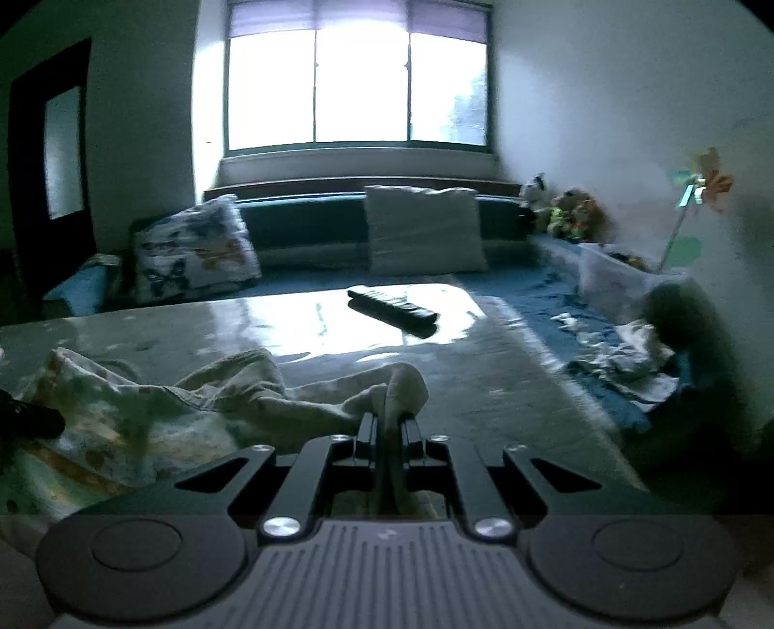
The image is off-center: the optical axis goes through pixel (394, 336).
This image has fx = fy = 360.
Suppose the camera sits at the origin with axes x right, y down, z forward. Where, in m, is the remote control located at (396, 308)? (0.013, -0.037, 0.513)
